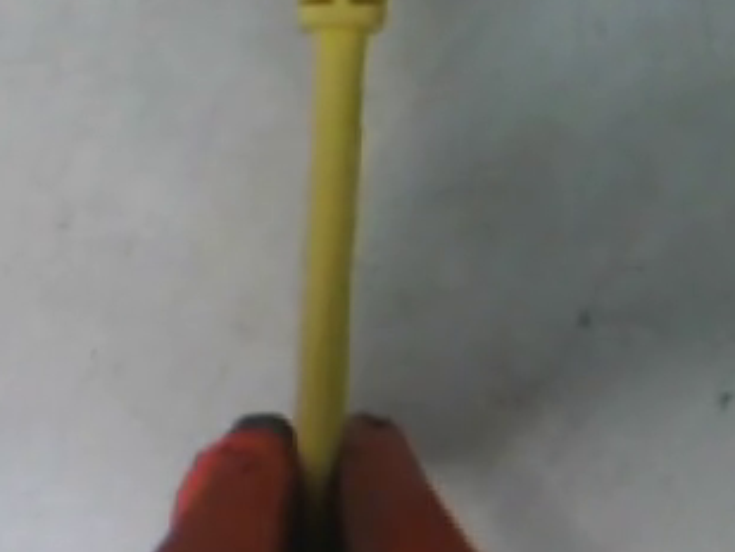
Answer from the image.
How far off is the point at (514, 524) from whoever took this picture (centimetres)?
14.1
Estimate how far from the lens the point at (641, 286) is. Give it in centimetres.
13.8
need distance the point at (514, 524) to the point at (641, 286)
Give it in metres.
0.032
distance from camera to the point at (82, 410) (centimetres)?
13.9
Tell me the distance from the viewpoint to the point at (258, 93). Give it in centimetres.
13.5
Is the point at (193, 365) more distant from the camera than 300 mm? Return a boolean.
False
